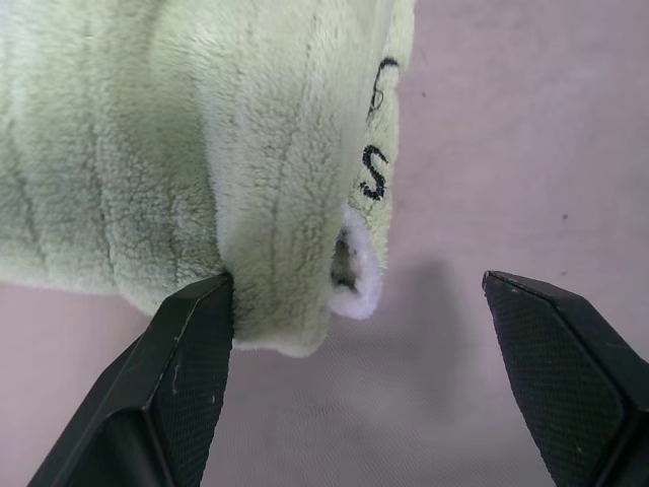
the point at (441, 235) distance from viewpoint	14.7 centimeters.
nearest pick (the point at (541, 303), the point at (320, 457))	The point at (541, 303).
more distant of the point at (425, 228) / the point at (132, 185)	The point at (425, 228).
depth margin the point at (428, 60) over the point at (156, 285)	7.9 centimeters.
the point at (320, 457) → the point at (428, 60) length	15.9 centimeters.
